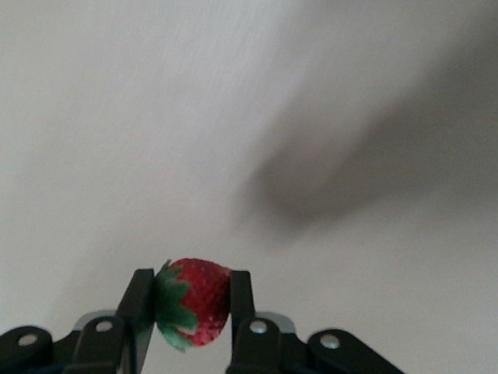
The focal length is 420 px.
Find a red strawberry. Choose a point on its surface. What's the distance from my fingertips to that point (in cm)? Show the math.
Where the fingertips would meet: pixel (194, 295), depth ≈ 16.4 cm
Red strawberry: pixel (191, 286), depth ≈ 14.8 cm
Forward = object depth − fingertip depth = 14.8 − 16.4 = -1.6 cm
Right of the fingertips ≈ 0.0 cm
Down from the fingertips ≈ -0.9 cm
Straight-line distance = √(forward² + right² + down²) = √((-1.6)² + 0.0² + (-0.9)²) = 1.8 cm
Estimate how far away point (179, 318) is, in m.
0.14
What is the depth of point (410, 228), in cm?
18.9
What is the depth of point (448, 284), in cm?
19.2
